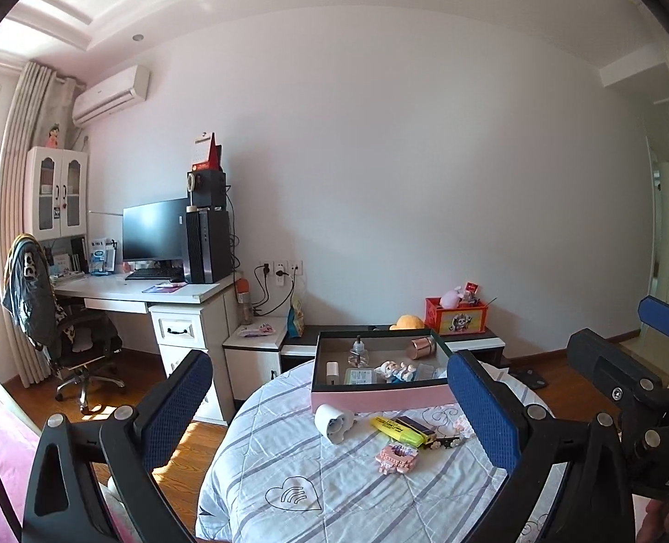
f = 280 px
- distance from camera to the small bottle @ (x=359, y=356): 23.1 in
- the yellow highlighter @ (x=398, y=428) depth: 14.4 in
- the pink box @ (x=380, y=400) ↔ the figurine @ (x=396, y=371) distance: 3.2 in
- the round table @ (x=334, y=510) depth from viewpoint: 9.4 in
- point-to-point distance the round table @ (x=334, y=510)–point (x=173, y=283): 54.0 in
- the pink box @ (x=380, y=400) camera depth: 17.1 in
- depth at the figurine @ (x=396, y=371): 19.6 in
